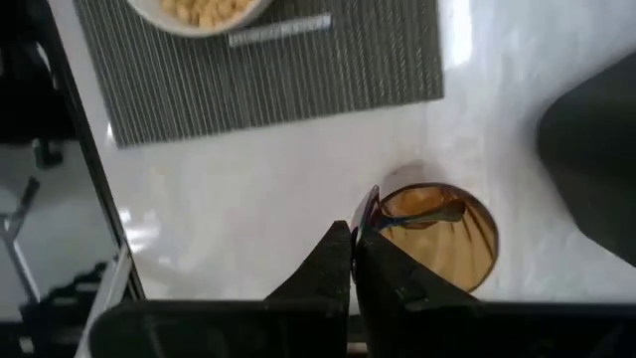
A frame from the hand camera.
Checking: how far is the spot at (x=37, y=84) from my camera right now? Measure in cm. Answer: approx. 37.4 centimetres
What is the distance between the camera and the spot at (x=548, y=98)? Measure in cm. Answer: approx. 28.9 centimetres
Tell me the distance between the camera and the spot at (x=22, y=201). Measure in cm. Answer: approx. 42.9 centimetres
